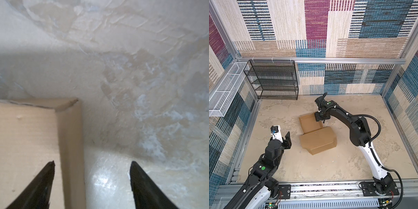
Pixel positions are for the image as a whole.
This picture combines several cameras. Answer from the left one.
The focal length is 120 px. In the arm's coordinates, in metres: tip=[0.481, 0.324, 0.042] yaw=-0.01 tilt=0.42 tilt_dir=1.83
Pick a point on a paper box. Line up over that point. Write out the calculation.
Paper box: at (4, 135)
Spot straight below the gripper: (92, 158)
Error right in the picture ≈ -0.090 m
Error up in the picture ≈ 0.018 m
Picture right, in the arm's axes = (cos(yaw), sin(yaw)) = (cos(-0.01), sin(-0.01)) = (1.000, -0.010)
Picture up, in the arm's axes = (-sin(yaw), cos(yaw)) = (0.010, 1.000)
Move = error right × picture right + error up × picture up = -0.090 × (1.000, -0.010) + 0.018 × (0.010, 1.000) = (-0.090, 0.019) m
New position = tip + move = (0.481, 0.324) + (-0.090, 0.019) = (0.391, 0.343) m
Length of the move = √((-0.090)² + 0.019²) = 0.092 m
Already lined up (within 0.02 m)? 0.092 ≥ 0.02, so no
